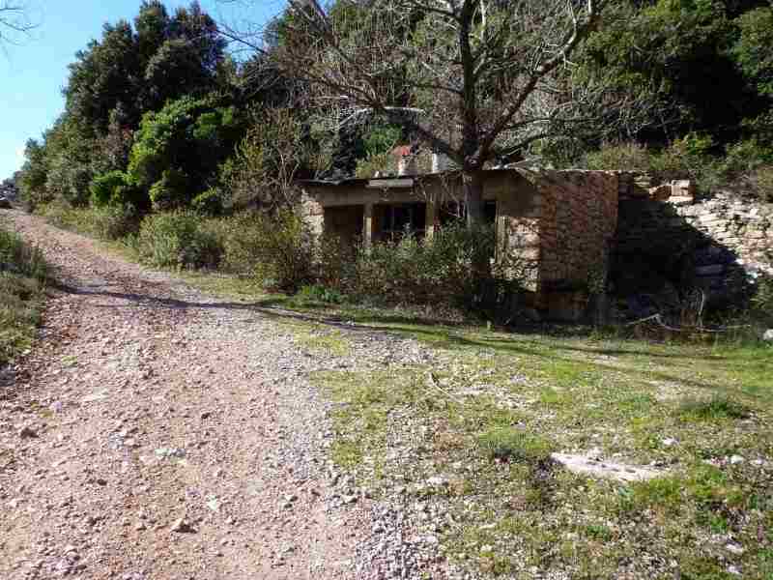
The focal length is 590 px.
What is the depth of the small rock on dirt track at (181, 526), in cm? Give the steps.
Edge pixels: (170, 528), (195, 528)
True span ≈ 12.3 cm
Span in pixels = 195 − 170 = 25 px
Distance from the camera = focal length × true span / span in pixels = 590 × 12.3 / 25 = 290.3 cm
